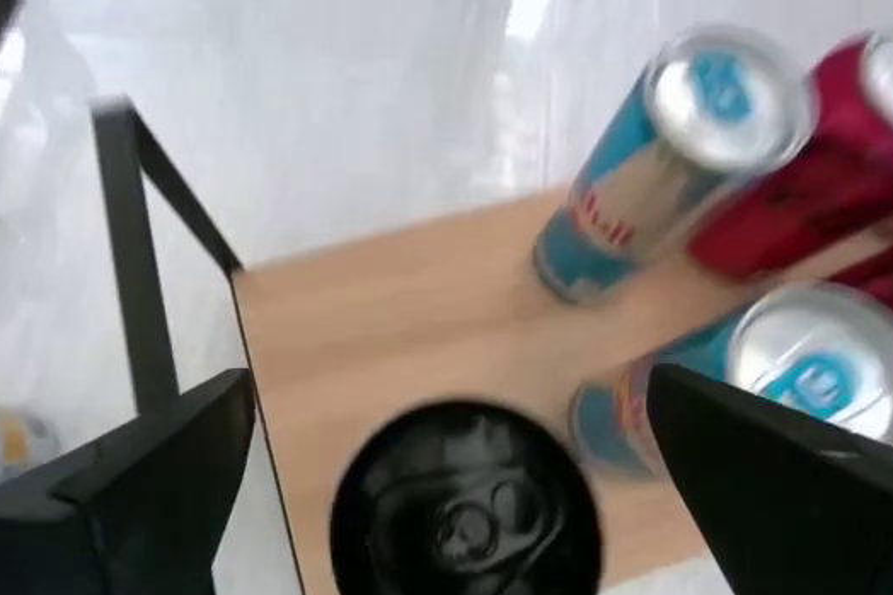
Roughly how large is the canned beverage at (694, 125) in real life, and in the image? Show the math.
Real size: about 12.5 cm
Edge pixels: (537, 239), (788, 59)
Apparent size = sqrt((788 - 537)^2 + (239 - 59)^2) = 309 px
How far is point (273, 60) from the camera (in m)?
0.385
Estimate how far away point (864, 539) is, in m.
0.064
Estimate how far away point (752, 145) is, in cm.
16.8
